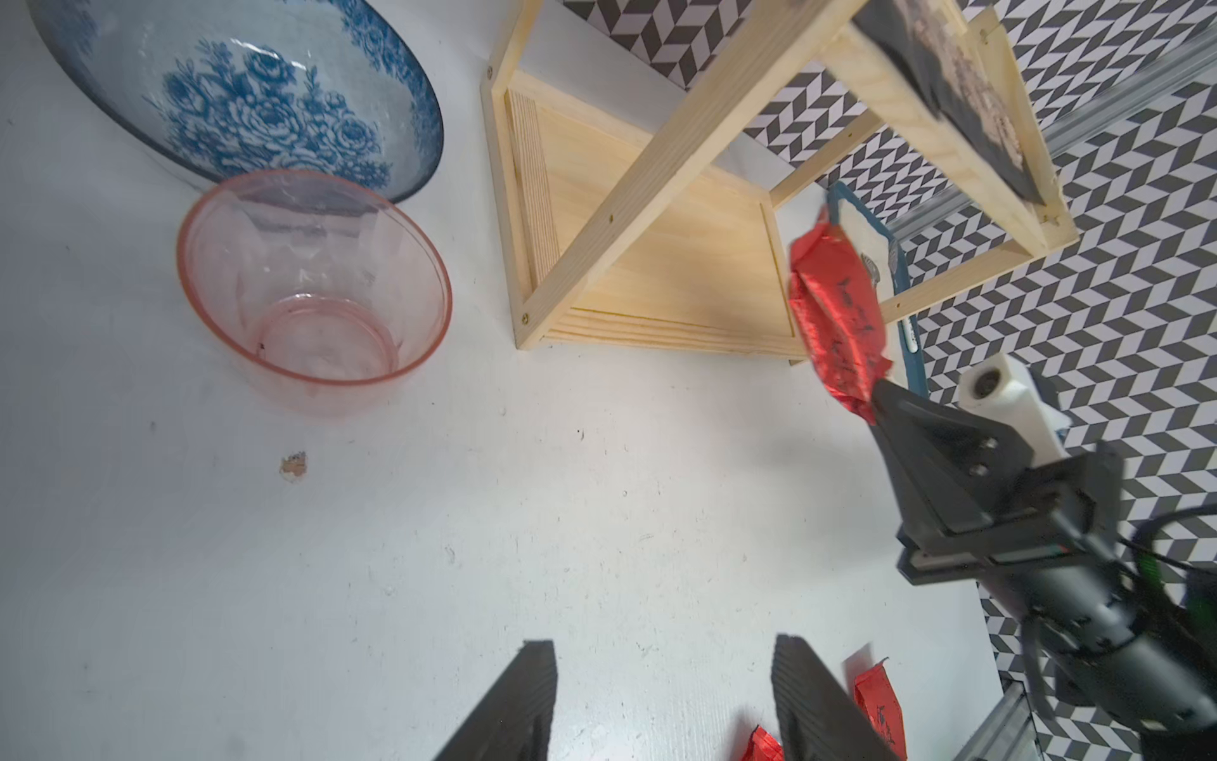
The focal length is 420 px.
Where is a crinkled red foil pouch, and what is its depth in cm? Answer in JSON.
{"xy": [834, 302], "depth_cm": 20.3}
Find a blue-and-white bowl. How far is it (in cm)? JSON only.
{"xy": [247, 85], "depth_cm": 19.8}
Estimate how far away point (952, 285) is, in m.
0.33
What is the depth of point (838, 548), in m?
0.43
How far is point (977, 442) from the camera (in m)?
0.22
